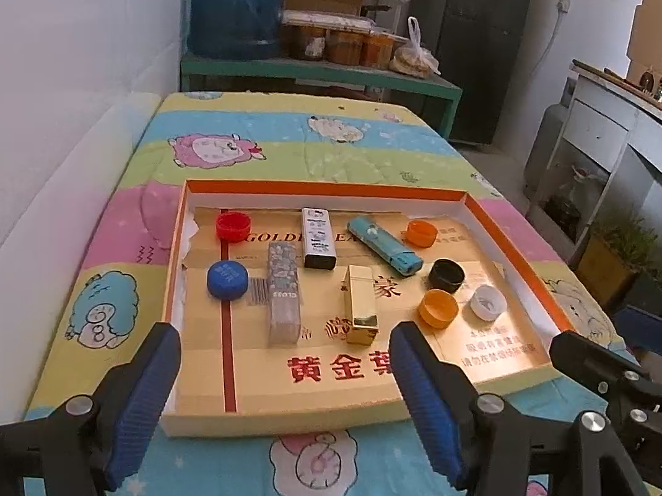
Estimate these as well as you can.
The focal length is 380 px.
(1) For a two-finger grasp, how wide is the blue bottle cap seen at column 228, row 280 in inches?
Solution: 1
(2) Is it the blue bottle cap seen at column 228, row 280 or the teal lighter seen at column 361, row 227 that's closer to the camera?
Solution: blue bottle cap
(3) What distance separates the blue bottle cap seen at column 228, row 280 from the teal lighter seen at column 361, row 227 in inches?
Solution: 5
